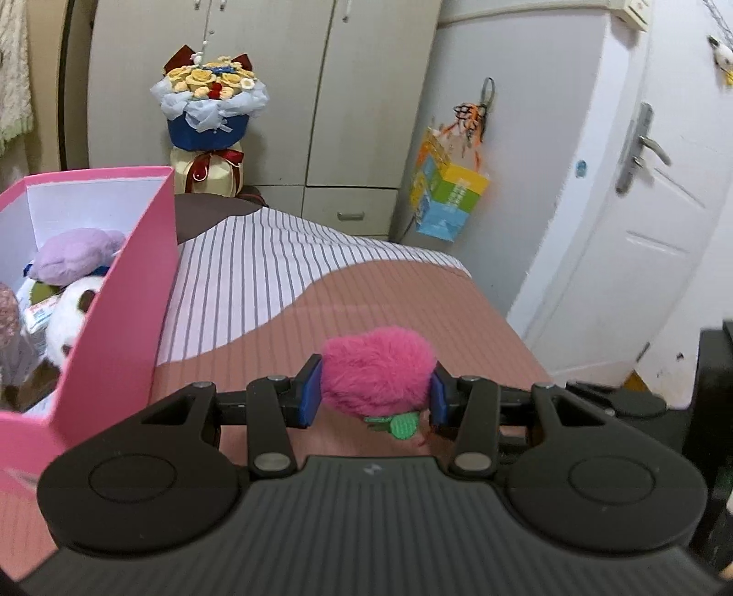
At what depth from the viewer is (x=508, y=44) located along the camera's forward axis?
0.654m

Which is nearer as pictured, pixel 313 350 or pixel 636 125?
pixel 313 350

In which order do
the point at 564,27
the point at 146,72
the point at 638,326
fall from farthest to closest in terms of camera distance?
the point at 638,326, the point at 146,72, the point at 564,27

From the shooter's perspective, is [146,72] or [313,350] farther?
[146,72]

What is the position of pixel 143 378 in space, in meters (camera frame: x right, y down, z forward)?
(-0.156, 0.066, 0.191)

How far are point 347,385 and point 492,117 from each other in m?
0.830

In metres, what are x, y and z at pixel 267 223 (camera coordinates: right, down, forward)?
(-0.152, -0.089, 0.492)

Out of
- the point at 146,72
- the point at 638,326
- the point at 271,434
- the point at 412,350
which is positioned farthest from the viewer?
the point at 638,326

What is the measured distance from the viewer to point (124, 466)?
48 mm

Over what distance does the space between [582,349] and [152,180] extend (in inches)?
45.35

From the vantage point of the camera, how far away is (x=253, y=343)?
10.90 inches

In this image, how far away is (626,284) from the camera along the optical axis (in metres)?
0.792

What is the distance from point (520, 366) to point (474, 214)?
587 mm

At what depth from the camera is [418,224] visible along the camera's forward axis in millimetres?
842

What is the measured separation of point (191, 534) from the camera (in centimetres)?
3.7

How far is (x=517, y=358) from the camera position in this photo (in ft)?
1.098

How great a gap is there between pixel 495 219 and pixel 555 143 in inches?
9.45

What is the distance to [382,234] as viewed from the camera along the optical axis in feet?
4.312

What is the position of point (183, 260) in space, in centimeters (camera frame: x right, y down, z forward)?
(-21.0, -2.5, 34.7)

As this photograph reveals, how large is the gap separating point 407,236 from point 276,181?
1.682 ft

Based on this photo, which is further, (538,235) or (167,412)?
(538,235)

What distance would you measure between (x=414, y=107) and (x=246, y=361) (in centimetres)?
104.6

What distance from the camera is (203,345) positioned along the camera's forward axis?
260 millimetres
